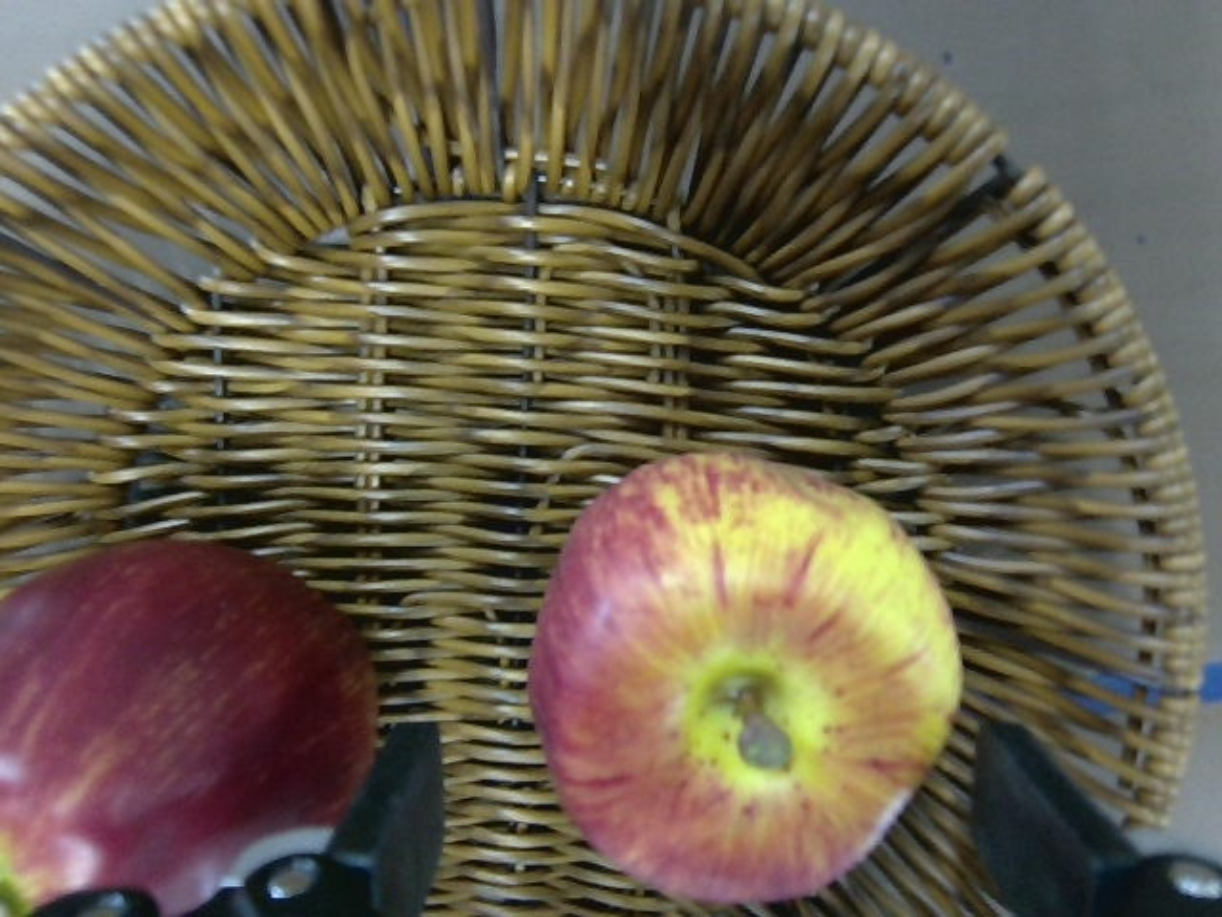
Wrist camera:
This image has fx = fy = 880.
Not the length, the width: how wide is the apple at <749, 667>? 6.1 cm
distance camera the apple at <749, 667> 12.2 cm
